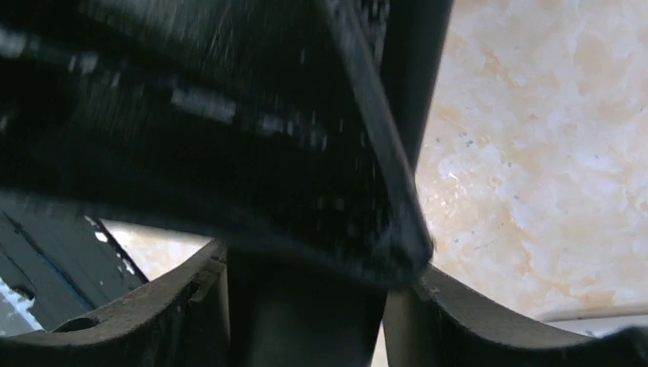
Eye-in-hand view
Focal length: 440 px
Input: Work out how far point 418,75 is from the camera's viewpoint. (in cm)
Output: Looks like 7 centimetres.
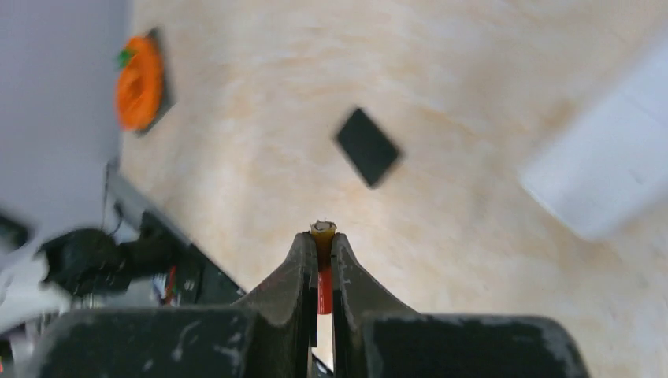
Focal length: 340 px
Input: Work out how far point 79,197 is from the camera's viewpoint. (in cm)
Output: Looks like 69 centimetres.
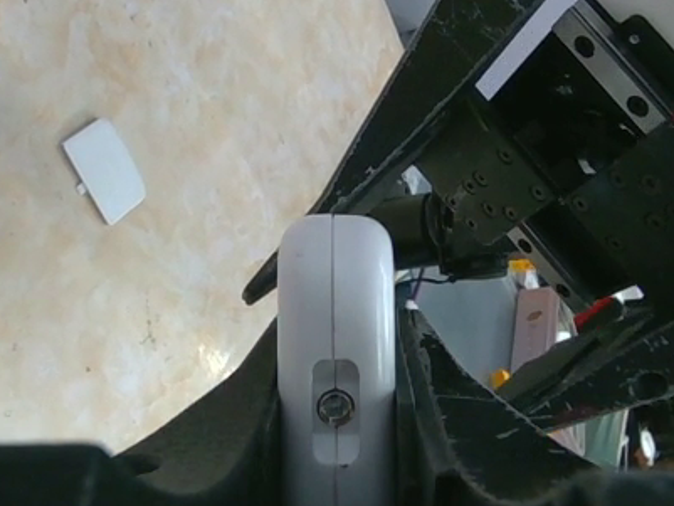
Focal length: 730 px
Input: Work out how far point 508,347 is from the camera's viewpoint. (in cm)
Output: Looks like 97 centimetres.
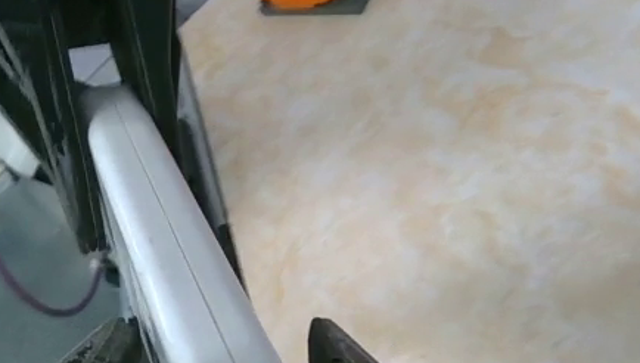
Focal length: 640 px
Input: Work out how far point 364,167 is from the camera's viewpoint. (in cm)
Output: Looks like 47 centimetres.
